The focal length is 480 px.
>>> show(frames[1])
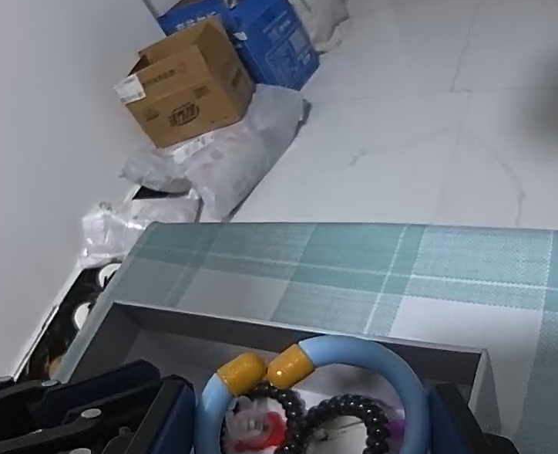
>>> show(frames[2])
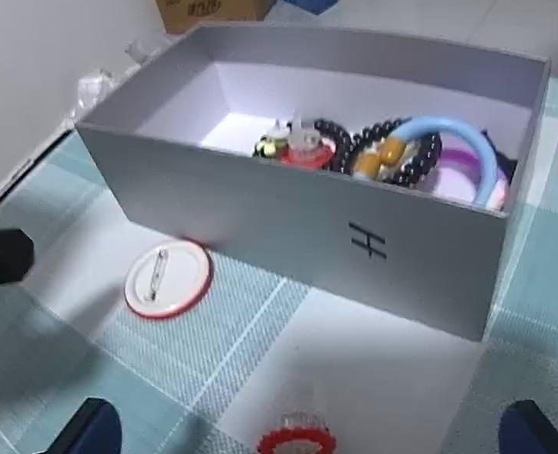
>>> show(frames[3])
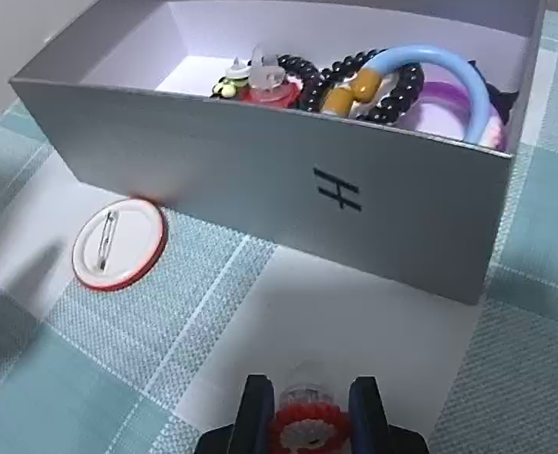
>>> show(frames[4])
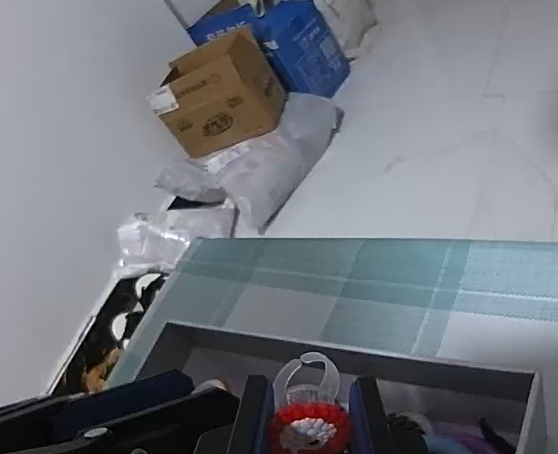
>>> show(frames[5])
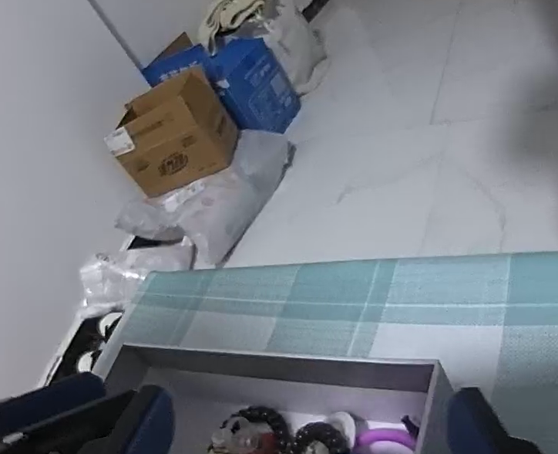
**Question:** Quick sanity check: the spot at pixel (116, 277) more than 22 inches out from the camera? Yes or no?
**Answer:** Yes

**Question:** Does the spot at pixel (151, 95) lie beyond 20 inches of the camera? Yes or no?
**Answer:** Yes

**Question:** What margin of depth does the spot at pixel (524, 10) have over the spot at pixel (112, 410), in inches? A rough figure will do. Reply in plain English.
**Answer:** The distance from the camera to the spot at pixel (524, 10) exceeds that to the spot at pixel (112, 410) by 47 inches.

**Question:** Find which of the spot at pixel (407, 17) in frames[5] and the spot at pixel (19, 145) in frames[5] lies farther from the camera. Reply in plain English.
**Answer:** Of the spot at pixel (407, 17) in frames[5] and the spot at pixel (19, 145) in frames[5], the one sitting further away is the spot at pixel (407, 17) in frames[5].

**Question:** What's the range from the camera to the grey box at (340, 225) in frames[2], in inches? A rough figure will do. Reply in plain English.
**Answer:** The camera depth at the grey box at (340, 225) in frames[2] is 6 inches.

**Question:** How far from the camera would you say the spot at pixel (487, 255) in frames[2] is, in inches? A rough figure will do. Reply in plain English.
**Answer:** The spot at pixel (487, 255) in frames[2] appears at a camera distance of 5 inches.

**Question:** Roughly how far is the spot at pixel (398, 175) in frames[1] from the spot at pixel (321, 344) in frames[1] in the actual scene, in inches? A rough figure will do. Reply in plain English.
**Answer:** The straight-line distance between the spot at pixel (398, 175) in frames[1] and the spot at pixel (321, 344) in frames[1] is 34 inches.

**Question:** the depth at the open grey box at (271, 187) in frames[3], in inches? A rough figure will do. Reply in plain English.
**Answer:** The camera is separated from the open grey box at (271, 187) in frames[3] by 5 inches.

